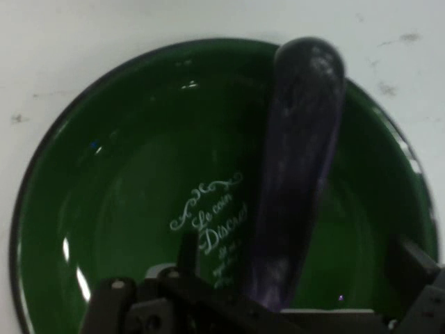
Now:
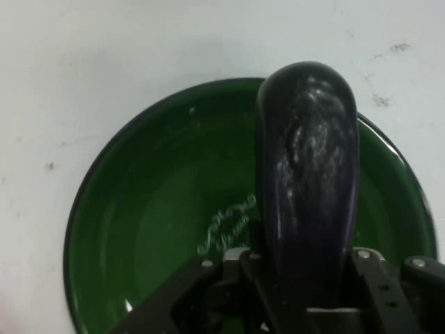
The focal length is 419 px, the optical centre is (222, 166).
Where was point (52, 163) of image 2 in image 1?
[19, 115]
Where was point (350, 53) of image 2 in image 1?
[358, 37]
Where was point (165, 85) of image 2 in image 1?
[158, 48]
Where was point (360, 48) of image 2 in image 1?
[369, 33]
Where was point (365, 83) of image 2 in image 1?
[371, 69]
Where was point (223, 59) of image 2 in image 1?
[224, 28]
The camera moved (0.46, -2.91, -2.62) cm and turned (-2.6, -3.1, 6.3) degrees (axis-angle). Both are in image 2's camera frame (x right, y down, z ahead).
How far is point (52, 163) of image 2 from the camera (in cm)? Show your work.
Same point in image 1: (19, 115)
Lens distortion: small
Corrected for the turn = (19, 115) rotated by (2.6, 3.1, -6.3) degrees = (40, 118)
Shift in y = 118 - 163 = -45 px
Pixels from centre = 118 - 166 = -48 px
Depth = (focal length * move down - pixels from centre * move ahead) / shift = (419 * (-2.91) - (-48) * (-2.62)) / (-45) = (-1219.29 - 125.76) / (-45) = -1345.05 / (-45) = 29.9 cm
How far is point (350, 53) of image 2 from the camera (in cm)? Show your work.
Same point in image 1: (358, 37)
Lens distortion: small
Corrected for the turn = (358, 37) rotated by (2.6, 3.1, -6.3) degrees = (369, -3)
Shift in y = -3 - 53 = -56 px
Pixels from centre = -3 - 166 = -169 px
Depth = (focal length * move down - pixels from centre * move ahead) / shift = (419 * (-2.91) - (-169) * (-2.62)) / (-56) = (-1219.29 - 442.78) / (-56) = -1662.07 / (-56) = 29.7 cm
